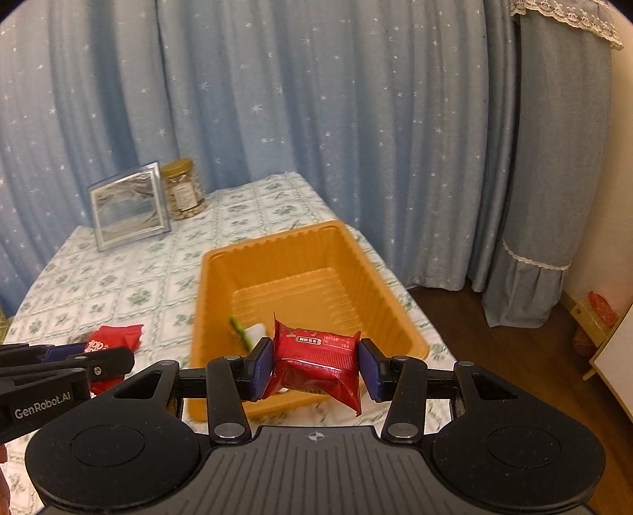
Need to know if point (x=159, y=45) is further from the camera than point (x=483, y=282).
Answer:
no
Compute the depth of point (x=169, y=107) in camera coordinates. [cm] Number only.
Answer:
67
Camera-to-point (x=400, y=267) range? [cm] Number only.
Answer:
129
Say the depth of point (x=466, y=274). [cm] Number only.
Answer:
141
